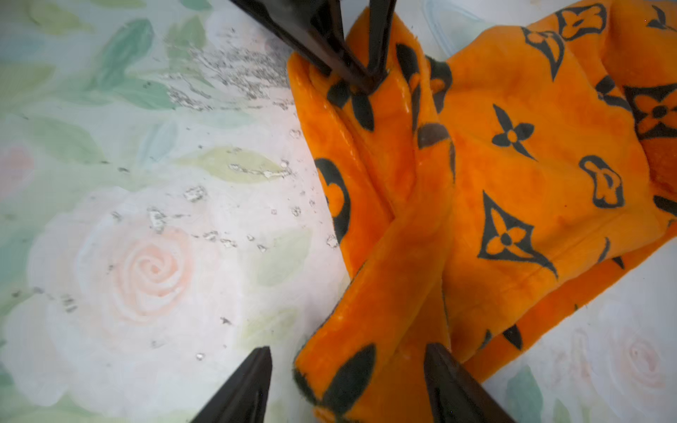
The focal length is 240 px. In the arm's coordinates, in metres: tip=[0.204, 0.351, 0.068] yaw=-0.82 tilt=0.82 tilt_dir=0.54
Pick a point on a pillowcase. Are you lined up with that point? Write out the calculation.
Pillowcase: pixel (512, 165)
Spot straight below the gripper: (341, 352)
Error right in the picture ≈ 0.147 m
Error up in the picture ≈ 0.118 m
Picture right, in the arm's axes = (cos(yaw), sin(yaw)) = (cos(-0.82), sin(-0.82)) = (0.682, -0.731)
Picture up, in the arm's axes = (-sin(yaw), cos(yaw)) = (0.731, 0.682)
Move = error right × picture right + error up × picture up = 0.147 × (0.682, -0.731) + 0.118 × (0.731, 0.682) = (0.187, -0.027) m
New position = tip + move = (0.204, 0.351) + (0.187, -0.027) = (0.391, 0.324) m
Length of the move = √(0.187² + (-0.027)²) = 0.189 m
Lined up (within 0.02 m)? 0.189 ≥ 0.02, so no
